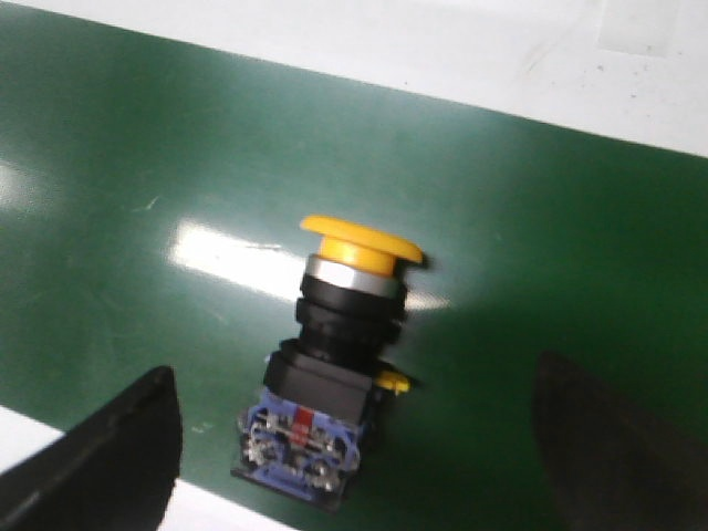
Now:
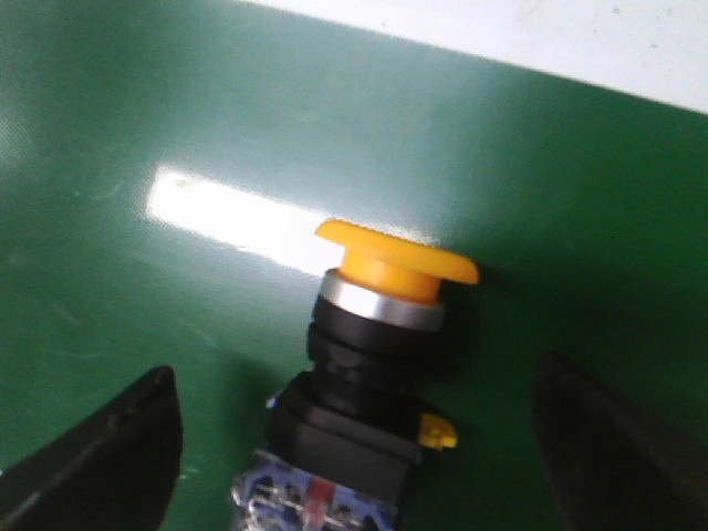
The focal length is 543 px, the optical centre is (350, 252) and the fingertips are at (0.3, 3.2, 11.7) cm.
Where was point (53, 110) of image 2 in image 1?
[104, 142]
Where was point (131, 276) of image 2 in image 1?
[162, 271]
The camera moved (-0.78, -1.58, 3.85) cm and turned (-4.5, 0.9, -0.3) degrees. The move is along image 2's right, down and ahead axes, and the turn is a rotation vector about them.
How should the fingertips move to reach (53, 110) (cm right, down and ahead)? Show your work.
In image 1: (104, 142)
Lens distortion: small
Corrected for the turn = (104, 142) rotated by (4.5, -0.9, 0.3) degrees = (89, 94)
Parallax in x = 89 - 53 = 36 px
Pixels from centre = 89 - 350 = -261 px
Depth = (focal length · move right - pixels from centre · move ahead) / parallax = (543 · (-0.78) - (-261) · 3.85) / 36 = (-423.54 - (-1004.85)) / 36 = 581.31 / 36 = 16.1 cm
Right of the camera ≈ -8.7 cm
Down from the camera ≈ -4.2 cm
Offset = (right, down, depth) - fingertips = (-8.7, -4.2, 16.1) - (0.3, 3.2, 11.7) = (-9.0, -7.4, 4.4) cm
Between the fingers? no
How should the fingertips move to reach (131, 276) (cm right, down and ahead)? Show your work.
In image 1: (162, 271)
Lens distortion: small
Corrected for the turn = (162, 271) rotated by (4.5, -0.9, 0.3) degrees = (152, 227)
Parallax in y = 227 - 276 = -49 px
Pixels from centre = 227 - 252 = -25 px
Depth = (focal length · move down - pixels from centre · move ahead) / parallax = (543 · (-1.58) - (-25) · 3.85) / (-49) = (-857.94 - (-96.25)) / (-49) = -761.69 / (-49) = 15.5 cm
Right of the camera = (x - centre x) · depth / focal length = (131 - 350) · 15.5 / 543 = -6.3 cm
Down from the camera = (y - centre y) · depth / focal length = (276 - 252) · 15.5 / 543 = 0.7 cm
Offset = (right, down, depth) - fingertips = (-6.3, 0.7, 15.5) - (0.3, 3.2, 11.7) = (-6.6, -2.5, 3.8) cm
Between the fingers? no
